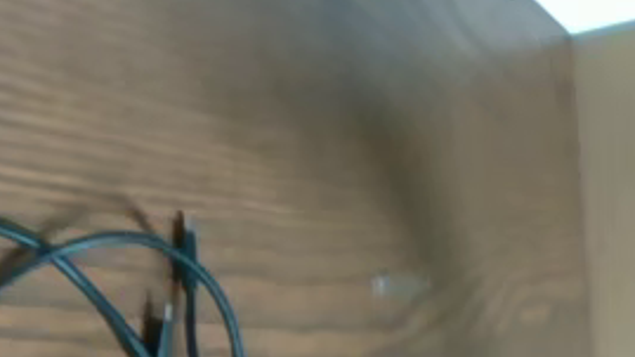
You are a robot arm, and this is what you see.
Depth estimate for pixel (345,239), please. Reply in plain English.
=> The depth of pixel (345,239) is 46 cm.
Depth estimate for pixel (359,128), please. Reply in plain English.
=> The depth of pixel (359,128) is 49 cm.
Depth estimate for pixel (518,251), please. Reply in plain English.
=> The depth of pixel (518,251) is 72 cm.
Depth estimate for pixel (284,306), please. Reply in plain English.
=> The depth of pixel (284,306) is 40 cm.
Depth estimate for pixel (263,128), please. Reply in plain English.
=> The depth of pixel (263,128) is 41 cm.
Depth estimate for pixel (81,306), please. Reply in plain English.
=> The depth of pixel (81,306) is 29 cm.
